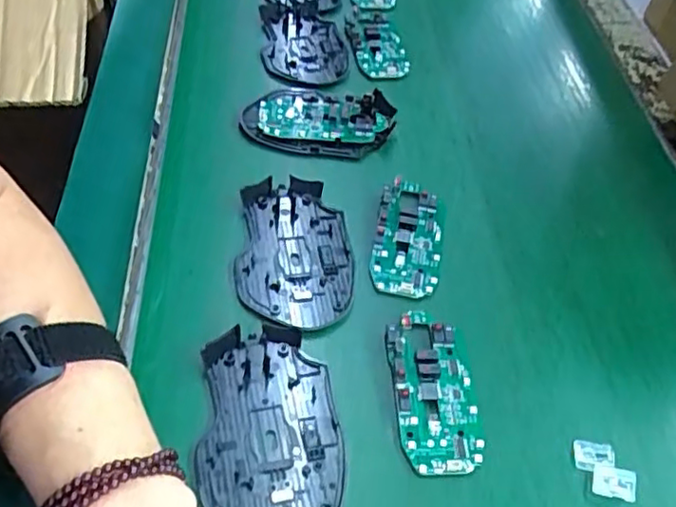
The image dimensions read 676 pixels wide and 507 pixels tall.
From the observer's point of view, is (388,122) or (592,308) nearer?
(592,308)

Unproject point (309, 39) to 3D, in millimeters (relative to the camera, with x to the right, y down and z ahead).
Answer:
(-24, -176, 519)

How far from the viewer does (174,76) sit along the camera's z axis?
0.492 m

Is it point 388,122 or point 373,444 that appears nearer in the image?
point 373,444

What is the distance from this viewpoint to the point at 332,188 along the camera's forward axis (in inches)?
17.10

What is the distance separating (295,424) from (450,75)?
1.157 feet

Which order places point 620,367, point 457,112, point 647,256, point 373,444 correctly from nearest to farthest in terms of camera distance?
1. point 373,444
2. point 620,367
3. point 647,256
4. point 457,112

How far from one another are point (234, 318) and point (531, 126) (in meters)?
0.298

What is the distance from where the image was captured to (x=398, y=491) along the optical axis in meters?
0.320

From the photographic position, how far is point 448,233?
427 millimetres

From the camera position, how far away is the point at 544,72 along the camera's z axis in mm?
546

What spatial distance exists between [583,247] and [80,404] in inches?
13.10

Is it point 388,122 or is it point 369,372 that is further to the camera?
point 388,122

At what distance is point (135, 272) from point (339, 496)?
7.18 inches

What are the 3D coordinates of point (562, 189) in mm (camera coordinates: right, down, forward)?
(170, -49, 475)

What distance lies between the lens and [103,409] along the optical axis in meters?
0.269

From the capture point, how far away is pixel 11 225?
0.978 feet

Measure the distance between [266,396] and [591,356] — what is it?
19.9cm

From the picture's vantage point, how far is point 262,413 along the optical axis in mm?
336

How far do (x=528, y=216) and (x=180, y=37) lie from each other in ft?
1.008

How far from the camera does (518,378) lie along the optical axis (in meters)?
0.368

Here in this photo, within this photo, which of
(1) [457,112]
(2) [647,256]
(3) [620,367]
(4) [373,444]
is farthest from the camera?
(1) [457,112]

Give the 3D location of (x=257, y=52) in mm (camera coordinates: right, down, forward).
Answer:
(-65, -163, 513)
